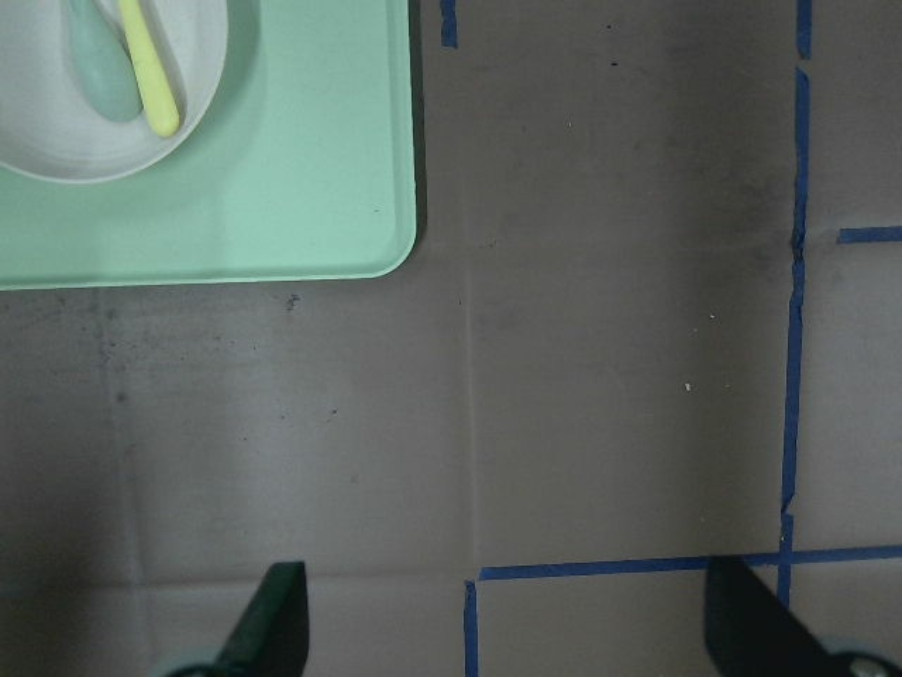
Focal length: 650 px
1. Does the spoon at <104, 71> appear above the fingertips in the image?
Yes.
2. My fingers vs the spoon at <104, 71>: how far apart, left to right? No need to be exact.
My estimate is 240mm to the left.
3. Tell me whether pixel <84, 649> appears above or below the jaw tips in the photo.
Pixel <84, 649> appears below the jaw tips in the photo.
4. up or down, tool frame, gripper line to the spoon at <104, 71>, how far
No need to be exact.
A correction of 207mm up.
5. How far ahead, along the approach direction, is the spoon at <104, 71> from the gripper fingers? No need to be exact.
About 283mm, forward only.
